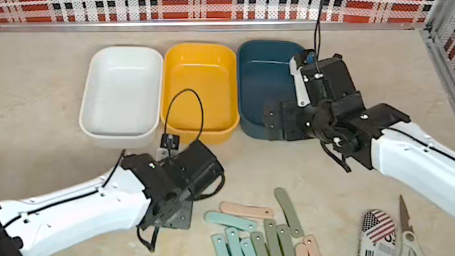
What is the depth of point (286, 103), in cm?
79.5
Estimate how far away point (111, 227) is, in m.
0.561
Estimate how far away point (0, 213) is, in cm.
47.3
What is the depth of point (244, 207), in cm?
92.7
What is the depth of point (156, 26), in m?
1.322
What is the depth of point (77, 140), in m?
1.010
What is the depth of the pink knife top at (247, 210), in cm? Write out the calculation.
Edge pixels: (219, 206), (275, 214)
Physical size ≈ 10.5 cm
Size in the image = √((275 − 219)² + (214 − 206)²) = 57 px
Focal length ≈ 490 px
Distance from the camera = focal length × physical size ÷ size in the image = 490 × 10.5 ÷ 57 = 90.3 cm
